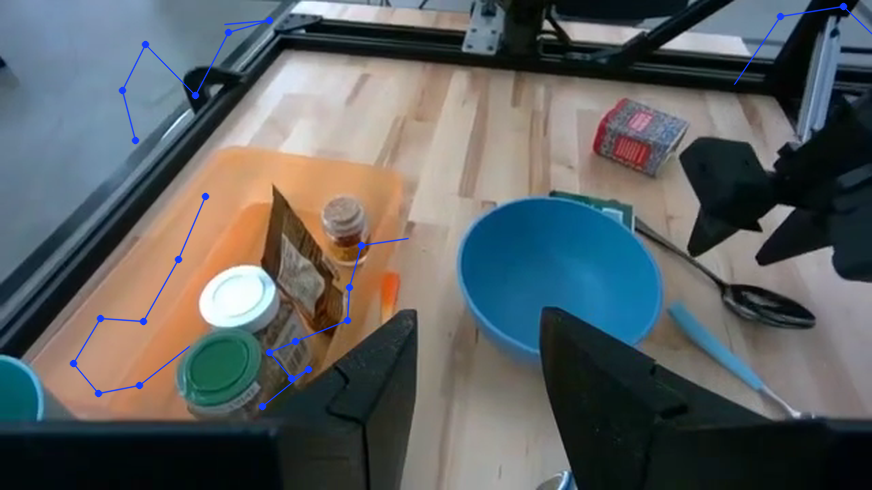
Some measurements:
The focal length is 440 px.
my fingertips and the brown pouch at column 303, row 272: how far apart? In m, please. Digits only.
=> 0.23
